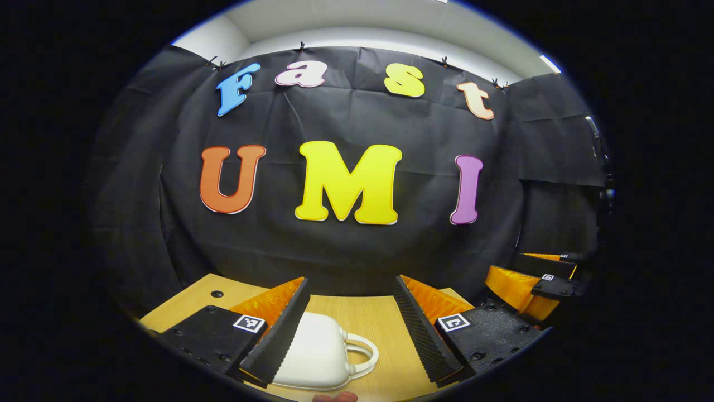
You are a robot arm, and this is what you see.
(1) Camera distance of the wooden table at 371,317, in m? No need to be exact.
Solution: 0.47 m.
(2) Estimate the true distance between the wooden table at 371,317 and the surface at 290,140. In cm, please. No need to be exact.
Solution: 72 cm.
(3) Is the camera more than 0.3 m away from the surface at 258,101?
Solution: Yes.
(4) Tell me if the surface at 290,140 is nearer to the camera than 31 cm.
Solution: No.
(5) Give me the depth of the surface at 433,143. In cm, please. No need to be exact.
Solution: 59 cm.
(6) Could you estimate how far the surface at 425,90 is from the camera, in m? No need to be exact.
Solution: 0.58 m.
